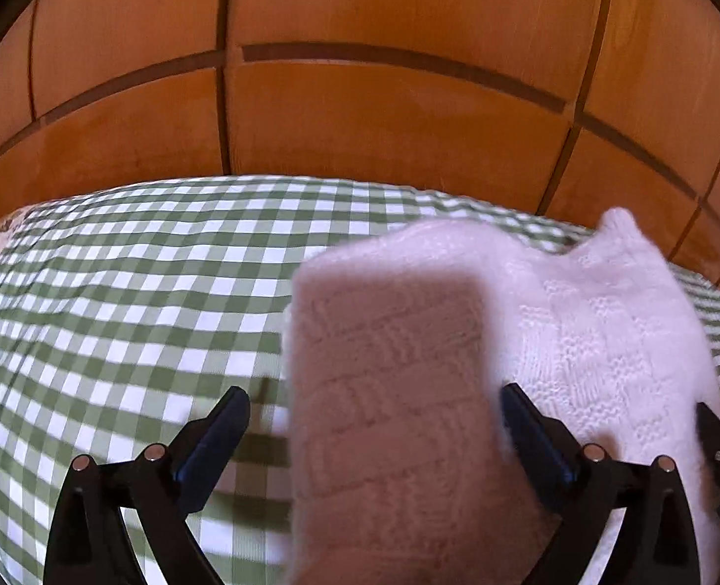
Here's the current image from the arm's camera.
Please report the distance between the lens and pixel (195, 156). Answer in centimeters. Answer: 30.0 cm.
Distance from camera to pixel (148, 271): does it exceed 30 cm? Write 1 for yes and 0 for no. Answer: 0
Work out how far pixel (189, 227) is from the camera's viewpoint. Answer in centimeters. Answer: 22.1 cm.
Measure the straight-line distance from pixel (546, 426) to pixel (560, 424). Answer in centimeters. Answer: 0.5 cm.
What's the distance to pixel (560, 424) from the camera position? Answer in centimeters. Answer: 7.4 cm.
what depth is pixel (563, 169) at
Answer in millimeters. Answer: 293 mm.
